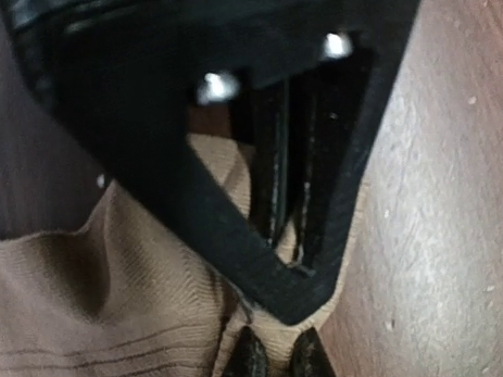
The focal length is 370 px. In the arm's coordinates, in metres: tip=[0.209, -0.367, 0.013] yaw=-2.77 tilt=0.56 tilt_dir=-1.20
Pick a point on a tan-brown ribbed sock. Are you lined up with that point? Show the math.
Tan-brown ribbed sock: pixel (60, 318)
Where the gripper would land: (278, 343)
Gap right in the picture ≈ -0.069 m
Gap up in the picture ≈ 0.000 m
Picture right, in the arm's axes = (cos(yaw), sin(yaw)) = (cos(-2.77), sin(-2.77)) = (-0.932, -0.363)
Picture up, in the arm's axes = (-sin(yaw), cos(yaw)) = (0.363, -0.932)
Move = gap right × picture right + gap up × picture up = -0.069 × (-0.932, -0.363) + 0.000 × (0.363, -0.932) = (0.064, 0.025) m
Goal = tip + move = (0.209, -0.367) + (0.064, 0.025) = (0.273, -0.342) m
Distance to move = √(0.064² + 0.025²) = 0.069 m
Lined up (within 0.02 m)? 0.069 ≥ 0.02, so no
